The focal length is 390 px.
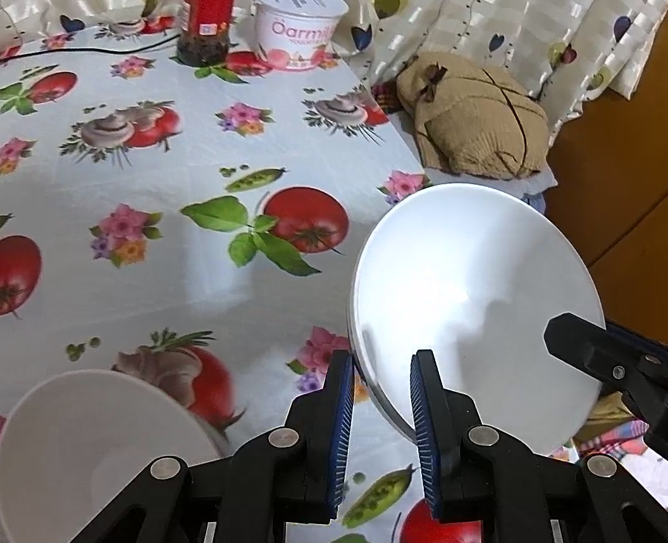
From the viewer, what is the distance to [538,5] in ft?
1.897

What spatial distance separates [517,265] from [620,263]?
32.74 inches

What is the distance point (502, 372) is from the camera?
0.531 ft

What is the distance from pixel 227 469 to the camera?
7.6 cm

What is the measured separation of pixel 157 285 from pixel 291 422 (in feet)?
0.619

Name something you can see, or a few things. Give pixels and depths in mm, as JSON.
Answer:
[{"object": "white tub", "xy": [300, 28], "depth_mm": 369}, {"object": "stacked bowl", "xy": [89, 446], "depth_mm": 133}, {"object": "white bowl", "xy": [473, 307], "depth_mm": 171}]

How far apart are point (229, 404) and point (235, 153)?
8.36 inches

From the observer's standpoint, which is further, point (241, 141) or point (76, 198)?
point (241, 141)

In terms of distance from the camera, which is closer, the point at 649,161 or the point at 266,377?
the point at 266,377

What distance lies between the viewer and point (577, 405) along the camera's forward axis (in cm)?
13.1

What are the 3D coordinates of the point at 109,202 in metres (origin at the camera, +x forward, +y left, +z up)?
(0.266, 0.178, 0.052)

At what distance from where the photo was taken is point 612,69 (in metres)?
0.586

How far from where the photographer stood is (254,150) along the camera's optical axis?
33.3 centimetres

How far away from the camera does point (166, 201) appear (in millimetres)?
281

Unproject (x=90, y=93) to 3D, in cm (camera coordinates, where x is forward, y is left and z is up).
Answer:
(32.8, 26.8, 18.5)

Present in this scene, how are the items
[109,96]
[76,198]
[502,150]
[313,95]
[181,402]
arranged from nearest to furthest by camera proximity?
[181,402] < [76,198] < [109,96] < [313,95] < [502,150]

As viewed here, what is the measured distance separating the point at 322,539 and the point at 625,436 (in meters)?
0.770

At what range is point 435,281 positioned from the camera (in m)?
0.165
